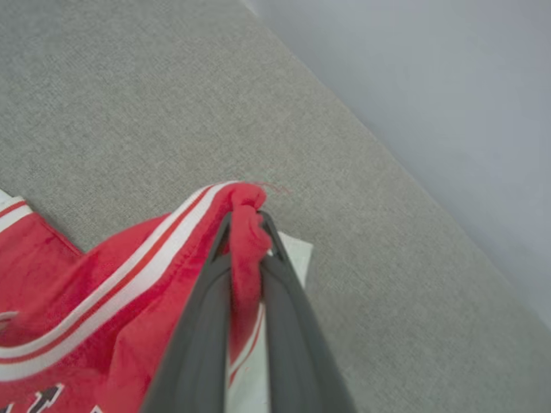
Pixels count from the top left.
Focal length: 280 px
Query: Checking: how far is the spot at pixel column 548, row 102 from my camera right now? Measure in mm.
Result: approximately 285 mm
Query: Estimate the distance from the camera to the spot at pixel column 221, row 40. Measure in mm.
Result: approximately 223 mm
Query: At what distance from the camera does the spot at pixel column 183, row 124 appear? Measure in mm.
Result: approximately 192 mm
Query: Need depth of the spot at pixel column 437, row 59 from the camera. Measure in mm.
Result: approximately 323 mm
